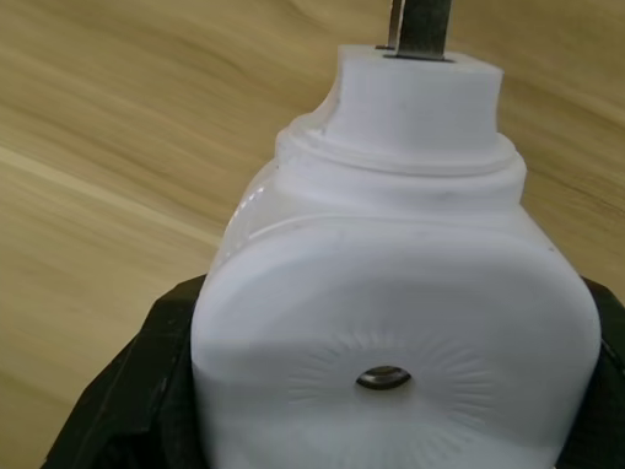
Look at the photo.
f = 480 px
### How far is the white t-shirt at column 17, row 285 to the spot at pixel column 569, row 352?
not in the image

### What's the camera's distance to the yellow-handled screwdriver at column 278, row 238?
not in frame

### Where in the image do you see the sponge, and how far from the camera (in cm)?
not in view

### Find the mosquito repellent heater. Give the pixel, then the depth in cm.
column 391, row 352, 6.5 cm

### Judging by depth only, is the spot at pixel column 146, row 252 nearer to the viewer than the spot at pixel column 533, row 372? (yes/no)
no

